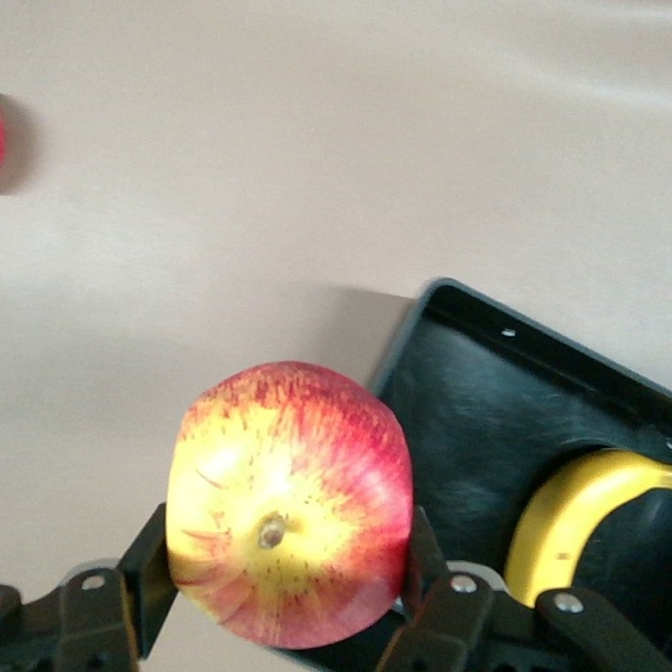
To tow the banana toward the nearer side edge of the picture, do you pull it right?
Answer: yes
To bring the banana into the middle of the view after focusing on the apple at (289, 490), should I tell the operator to pan right or left?
Answer: right
Is the claim 'the apple is nearer the camera than the banana' false?
Answer: no
A list sorted from nearest to farthest from the camera puts the apple before the banana. Is that order wrong or correct?
Answer: correct
